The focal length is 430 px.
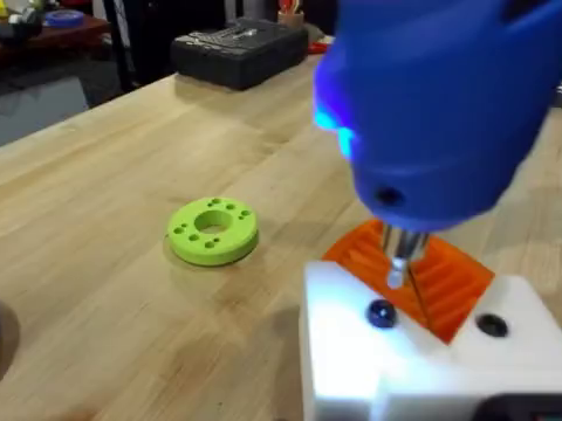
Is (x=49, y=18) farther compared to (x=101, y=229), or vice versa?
(x=49, y=18)

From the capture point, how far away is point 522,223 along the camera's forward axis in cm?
46.0

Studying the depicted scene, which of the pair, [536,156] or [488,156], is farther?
[536,156]

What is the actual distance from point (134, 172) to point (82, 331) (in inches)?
9.39

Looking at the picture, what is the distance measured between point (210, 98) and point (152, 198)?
287 mm

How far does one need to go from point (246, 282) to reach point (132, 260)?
0.114 metres

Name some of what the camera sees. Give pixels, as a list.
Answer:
- holder (429, 350)

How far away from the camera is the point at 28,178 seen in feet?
1.700

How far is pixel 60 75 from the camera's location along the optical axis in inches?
58.00

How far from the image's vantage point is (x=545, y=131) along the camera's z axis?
0.633 metres

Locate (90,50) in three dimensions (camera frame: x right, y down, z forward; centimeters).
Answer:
(-68.6, -57.6, 155.3)

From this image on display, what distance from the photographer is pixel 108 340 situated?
0.336 metres

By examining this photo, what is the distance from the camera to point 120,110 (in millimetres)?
673

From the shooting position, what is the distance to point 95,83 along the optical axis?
77.06 inches

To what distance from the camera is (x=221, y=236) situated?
405 mm

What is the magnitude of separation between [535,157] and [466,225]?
0.676 ft

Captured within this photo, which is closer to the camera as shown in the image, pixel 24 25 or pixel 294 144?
pixel 294 144

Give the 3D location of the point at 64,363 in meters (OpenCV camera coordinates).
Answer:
(-0.161, 0.114, 0.319)
